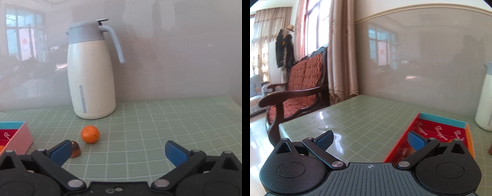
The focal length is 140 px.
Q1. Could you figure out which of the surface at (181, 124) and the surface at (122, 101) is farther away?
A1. The surface at (122, 101).

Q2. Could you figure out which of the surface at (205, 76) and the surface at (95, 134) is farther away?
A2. The surface at (205, 76).

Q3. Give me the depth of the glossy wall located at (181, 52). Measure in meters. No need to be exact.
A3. 0.46 meters.

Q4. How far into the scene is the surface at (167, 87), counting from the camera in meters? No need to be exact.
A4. 0.50 meters.

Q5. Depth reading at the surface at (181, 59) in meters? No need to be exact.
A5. 0.46 meters.

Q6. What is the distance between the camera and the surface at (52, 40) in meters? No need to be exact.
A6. 0.45 meters.

